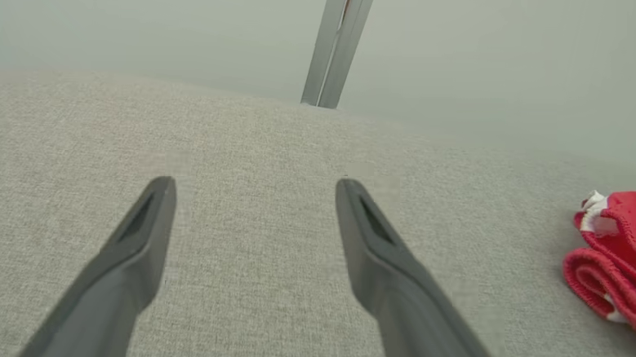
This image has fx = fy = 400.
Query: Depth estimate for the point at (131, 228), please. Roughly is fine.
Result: about 0.08 m
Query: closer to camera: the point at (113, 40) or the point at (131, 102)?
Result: the point at (131, 102)
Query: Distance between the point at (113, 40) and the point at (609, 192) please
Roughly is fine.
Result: about 0.76 m
